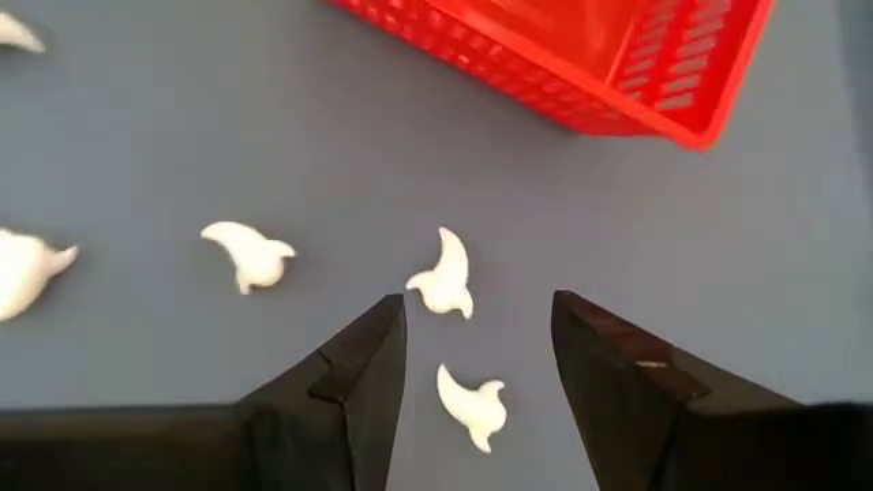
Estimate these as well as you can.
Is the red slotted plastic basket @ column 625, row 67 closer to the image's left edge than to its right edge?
no
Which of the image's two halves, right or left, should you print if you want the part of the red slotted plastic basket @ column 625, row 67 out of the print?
left
